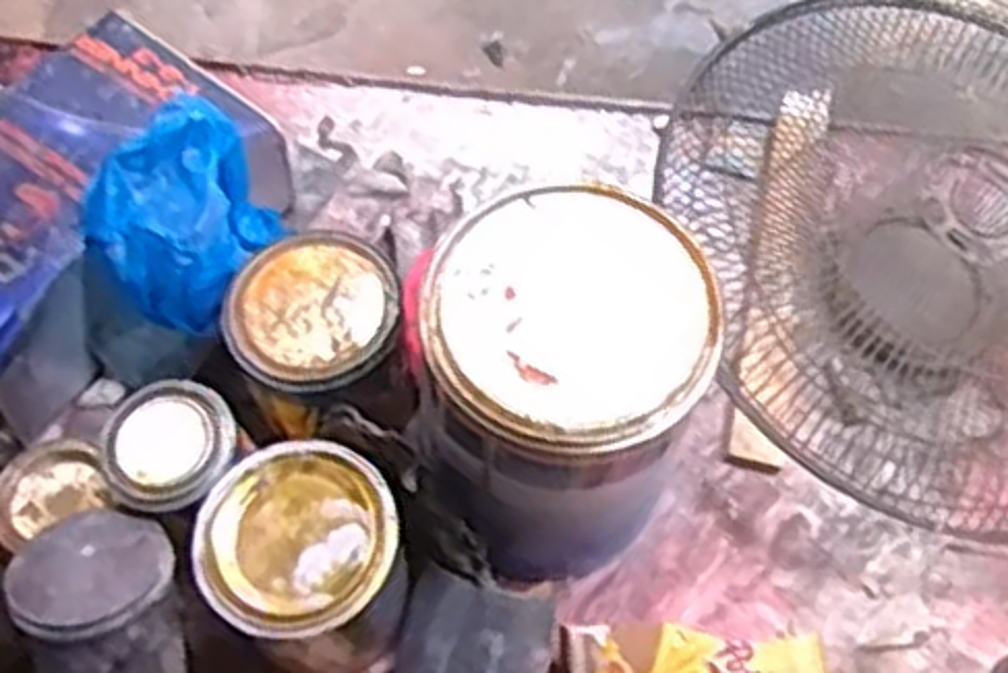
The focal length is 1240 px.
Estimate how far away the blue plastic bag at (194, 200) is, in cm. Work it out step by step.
Endpoints: (244, 139), (109, 276)
Real size: about 11.9 cm
Size in the image = sqrt((244 - 109)^2 + (276 - 139)^2) = 192 px
Depth = focal length * real size / size in the image = 1240 * 11.9 / 192 = 76.9 cm
